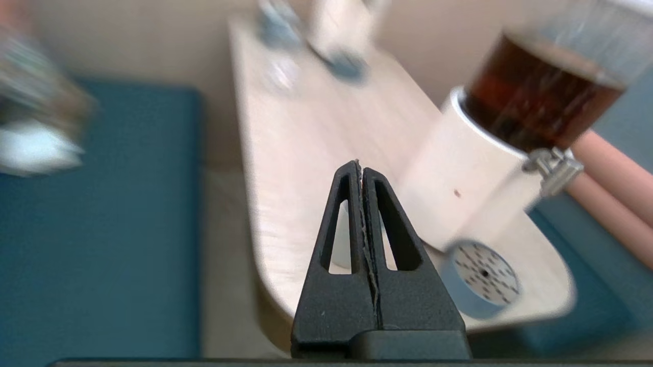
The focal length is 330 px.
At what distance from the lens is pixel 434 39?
4.692 ft

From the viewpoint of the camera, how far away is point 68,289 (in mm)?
671

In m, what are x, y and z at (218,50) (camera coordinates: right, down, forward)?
(-0.422, -0.528, 1.271)

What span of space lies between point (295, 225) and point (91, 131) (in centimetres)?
83.9

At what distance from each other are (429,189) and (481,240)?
135 millimetres

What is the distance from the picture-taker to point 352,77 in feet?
3.605

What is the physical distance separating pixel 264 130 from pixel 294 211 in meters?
0.251

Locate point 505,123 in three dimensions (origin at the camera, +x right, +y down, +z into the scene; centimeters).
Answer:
(25.4, -9.2, 47.4)

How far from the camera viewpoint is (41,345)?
59.4cm

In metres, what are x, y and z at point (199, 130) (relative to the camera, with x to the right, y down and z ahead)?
(-0.450, -0.198, 1.158)

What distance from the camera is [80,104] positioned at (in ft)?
3.190

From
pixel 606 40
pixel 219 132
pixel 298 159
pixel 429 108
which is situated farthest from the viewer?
pixel 219 132

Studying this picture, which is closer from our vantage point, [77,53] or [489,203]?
[489,203]

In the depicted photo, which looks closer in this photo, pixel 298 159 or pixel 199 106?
pixel 298 159

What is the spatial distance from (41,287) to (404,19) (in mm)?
1431

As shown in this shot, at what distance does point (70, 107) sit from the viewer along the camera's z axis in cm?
92.7

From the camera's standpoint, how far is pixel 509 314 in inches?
22.08

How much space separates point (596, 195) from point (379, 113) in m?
0.849

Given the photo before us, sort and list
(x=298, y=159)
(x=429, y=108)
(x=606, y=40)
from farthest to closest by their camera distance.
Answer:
(x=429, y=108) > (x=298, y=159) > (x=606, y=40)

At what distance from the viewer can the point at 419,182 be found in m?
0.604

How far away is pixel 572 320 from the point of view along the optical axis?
40.58 inches

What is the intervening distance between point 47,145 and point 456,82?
1591mm
